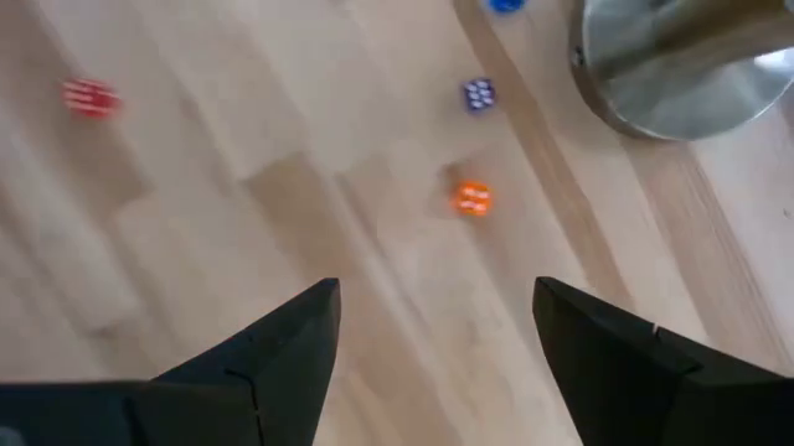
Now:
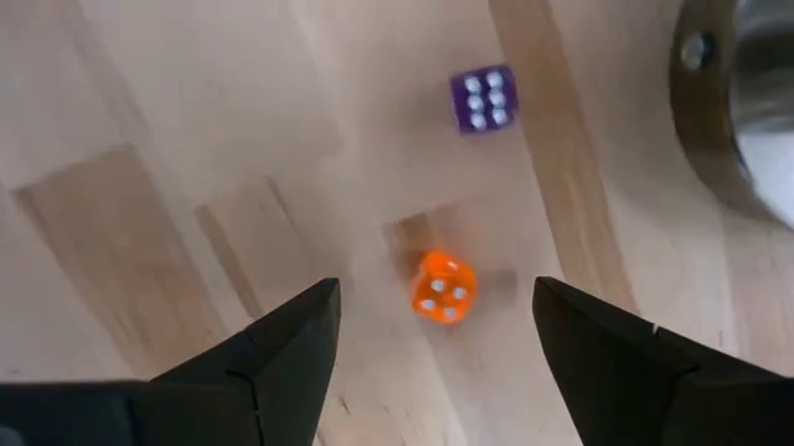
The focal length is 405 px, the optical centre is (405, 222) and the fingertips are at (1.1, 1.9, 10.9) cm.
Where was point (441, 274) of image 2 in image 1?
[471, 190]
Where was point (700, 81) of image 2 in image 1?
[581, 72]
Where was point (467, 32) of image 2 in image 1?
[464, 62]
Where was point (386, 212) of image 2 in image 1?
[436, 163]
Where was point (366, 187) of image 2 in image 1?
[424, 151]
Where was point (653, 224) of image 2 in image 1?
[583, 149]
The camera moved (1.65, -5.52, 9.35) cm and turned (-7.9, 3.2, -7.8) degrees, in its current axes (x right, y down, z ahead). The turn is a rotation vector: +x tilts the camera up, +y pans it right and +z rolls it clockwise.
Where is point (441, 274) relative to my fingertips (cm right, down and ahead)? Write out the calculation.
Same point in image 1: (471, 190)
Lens distortion: small
Corrected for the turn = (471, 190) rotated by (7.9, -3.2, 7.8) degrees = (457, 141)
Shift in y = 141 - 274 = -133 px
Pixels from centre = 141 - 222 = -81 px
Depth = (focal length × move down - pixels from centre × move ahead) / shift = (405 × (-5.52) - (-81) × 9.35) / (-133) = (-2235.6 - (-757.35)) / (-133) = -1478.25 / (-133) = 11.1 cm
Right of the camera = (x - centre x) × depth / focal length = (441 - 405) × 11.1 / 405 = 1.0 cm
Down from the camera = (y - centre y) × depth / focal length = (274 - 222) × 11.1 / 405 = 1.4 cm
Offset = (right, down, depth) - fingertips = (1.0, 1.4, 11.1) - (1.1, 1.9, 10.9) = (-0.1, -0.5, 0.2) cm
Between the fingers? yes
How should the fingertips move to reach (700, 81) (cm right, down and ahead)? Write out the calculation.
Same point in image 1: (581, 72)
Lens distortion: small
Corrected for the turn = (581, 72) rotated by (7.9, -3.2, 7.8) degrees = (587, 35)
Shift in x = 587 - 700 = -113 px
Pixels from centre = 587 - 405 = 182 px
Depth = (focal length × move right - pixels from centre × move ahead) / shift = (405 × 1.65 - 182 × 9.35) / (-113) = (668.25 - 1701.7) / (-113) = -1033.45 / (-113) = 9.1 cm
Right of the camera = (x - centre x) × depth / focal length = (700 - 405) × 9.1 / 405 = 6.6 cm
Down from the camera = (y - centre y) × depth / focal length = (81 - 222) × 9.1 / 405 = -3.2 cm
Offset = (right, down, depth) - fingertips = (6.6, -3.2, 9.1) - (1.1, 1.9, 10.9) = (5.5, -5.1, -1.8) cm
Between the fingers? no
